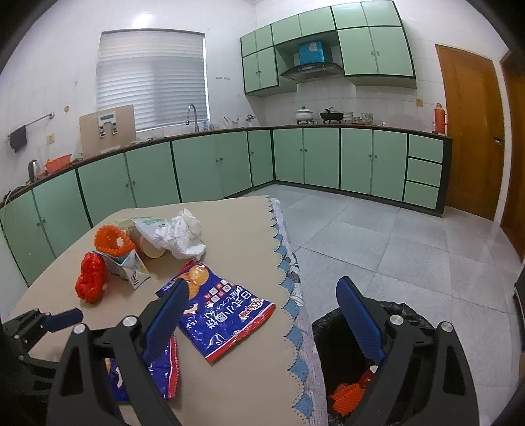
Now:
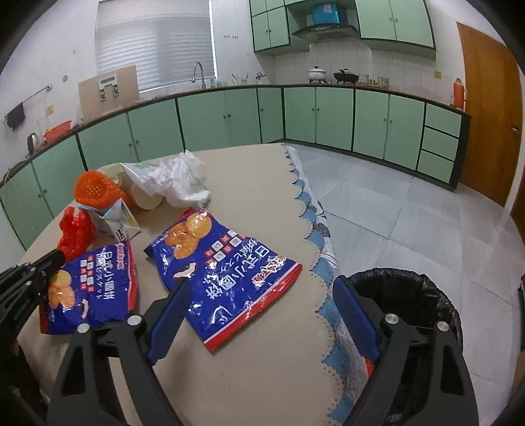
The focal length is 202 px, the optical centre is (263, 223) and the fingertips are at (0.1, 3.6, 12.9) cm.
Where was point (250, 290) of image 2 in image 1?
[237, 323]
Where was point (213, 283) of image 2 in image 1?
[211, 318]
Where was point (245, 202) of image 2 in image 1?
[234, 255]
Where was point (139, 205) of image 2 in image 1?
[146, 254]
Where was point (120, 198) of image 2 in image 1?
[133, 250]
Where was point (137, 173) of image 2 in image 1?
[147, 230]
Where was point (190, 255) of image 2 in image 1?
[193, 297]
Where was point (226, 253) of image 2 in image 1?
[220, 297]
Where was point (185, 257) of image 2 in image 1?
[190, 299]
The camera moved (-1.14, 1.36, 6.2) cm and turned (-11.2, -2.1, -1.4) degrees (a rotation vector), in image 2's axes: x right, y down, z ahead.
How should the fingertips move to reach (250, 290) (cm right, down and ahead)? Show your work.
Match in image 1: (237, 323)
Lens distortion: too large to triangulate
Depth by eye ≈ 13.4 cm
Right of the camera ≈ -0.9 cm
Down from the camera ≈ 4.7 cm
From the fingertips = (right, down, depth) − fingertips = (-0.9, 4.7, 13.4) − (0.1, 3.6, 12.9) = (-1.0, 1.1, 0.5) cm
Would closing now pinch that exact spot? maybe
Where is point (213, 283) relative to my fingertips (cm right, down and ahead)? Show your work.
Match in image 1: (211, 318)
Lens distortion: too large to triangulate
Depth by eye ≈ 13.9 cm
Right of the camera ≈ -3.6 cm
Down from the camera ≈ 4.4 cm
From the fingertips = (right, down, depth) − fingertips = (-3.6, 4.4, 13.9) − (0.1, 3.6, 12.9) = (-3.7, 0.8, 1.0) cm
Would closing now pinch that exact spot? maybe
